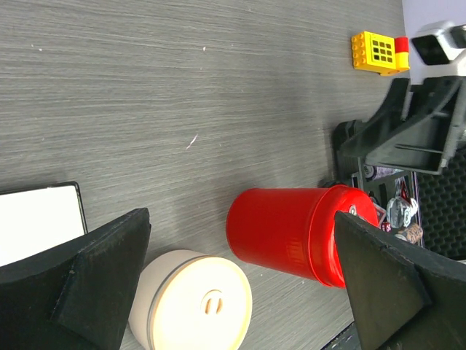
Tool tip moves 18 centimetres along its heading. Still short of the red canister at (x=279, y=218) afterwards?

no

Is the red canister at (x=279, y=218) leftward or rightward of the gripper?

right

